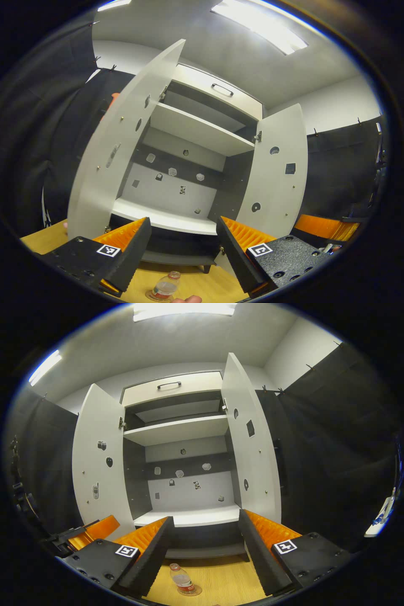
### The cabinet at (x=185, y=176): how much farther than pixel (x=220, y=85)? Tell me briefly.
10.9 cm.

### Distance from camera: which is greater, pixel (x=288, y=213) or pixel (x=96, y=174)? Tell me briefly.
Pixel (x=288, y=213) is the farther one.

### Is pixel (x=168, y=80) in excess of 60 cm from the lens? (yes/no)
No

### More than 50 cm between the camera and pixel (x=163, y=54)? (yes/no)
No

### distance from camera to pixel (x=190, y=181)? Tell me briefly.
Maybe 70.7 cm.

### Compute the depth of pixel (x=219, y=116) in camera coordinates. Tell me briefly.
Looks like 71.4 cm.

